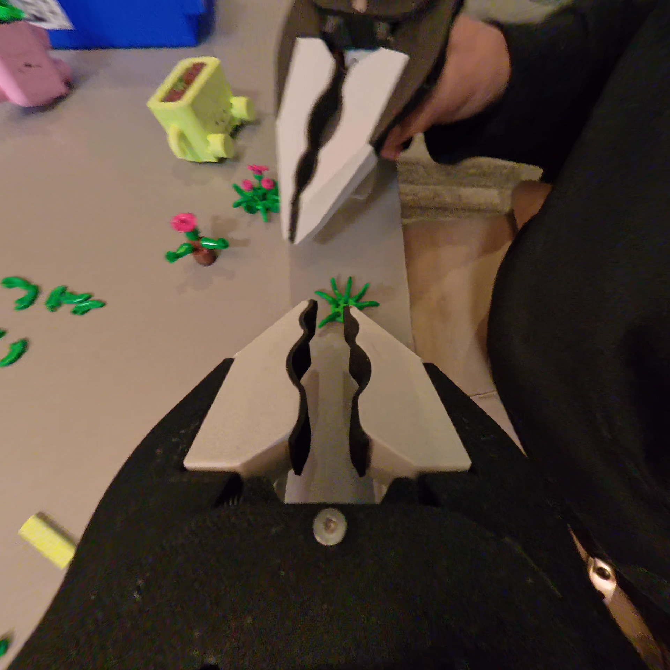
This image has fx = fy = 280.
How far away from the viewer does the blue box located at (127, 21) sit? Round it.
roughly 27 cm
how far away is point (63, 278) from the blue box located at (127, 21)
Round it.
roughly 27 cm
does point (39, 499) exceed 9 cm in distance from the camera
yes
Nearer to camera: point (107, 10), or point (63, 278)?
point (63, 278)
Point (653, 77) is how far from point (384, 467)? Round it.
roughly 24 cm
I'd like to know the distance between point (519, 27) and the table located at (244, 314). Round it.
roughly 28 cm
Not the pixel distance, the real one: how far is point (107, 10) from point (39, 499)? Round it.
roughly 41 cm
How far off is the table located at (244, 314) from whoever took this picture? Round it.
roughly 20 cm
